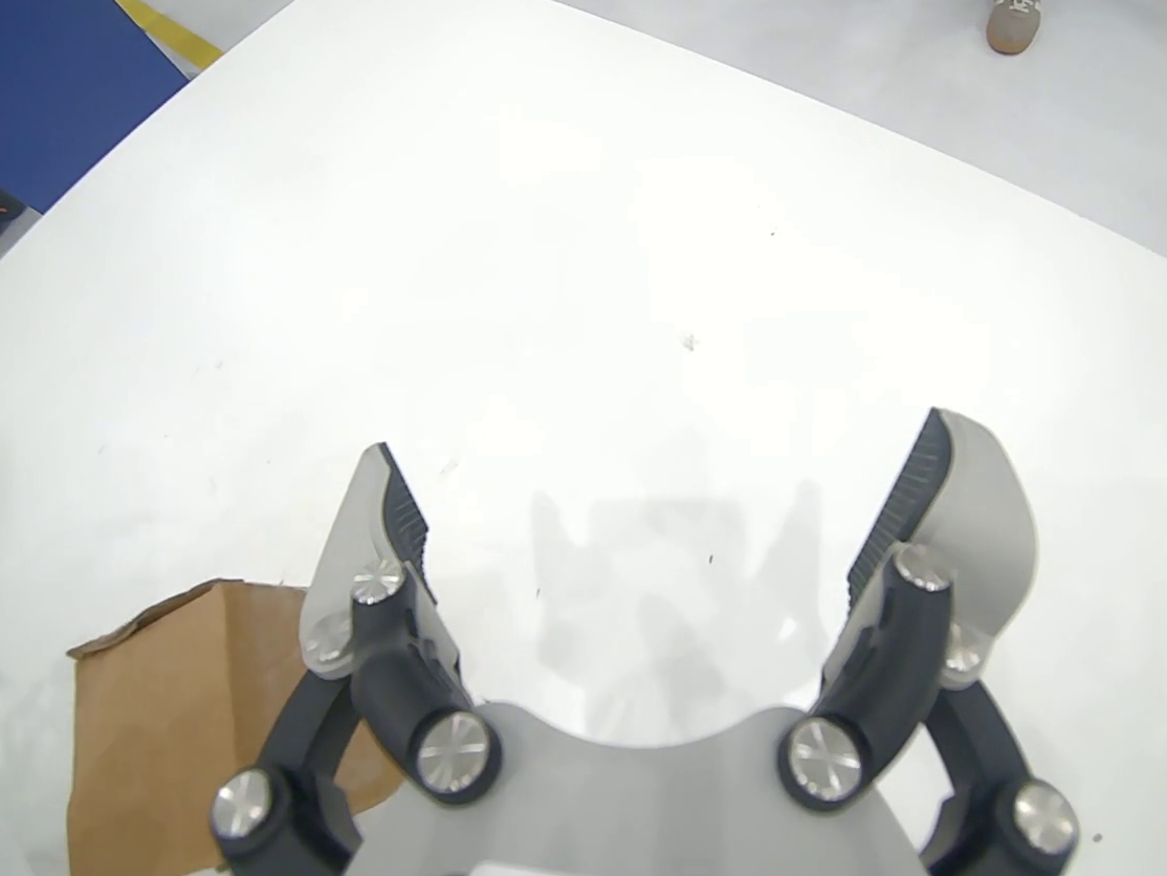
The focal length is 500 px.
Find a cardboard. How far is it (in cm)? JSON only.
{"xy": [181, 694], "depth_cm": 13.9}
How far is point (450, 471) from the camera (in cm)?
24.7
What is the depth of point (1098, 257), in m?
0.25
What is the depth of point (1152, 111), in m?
1.06
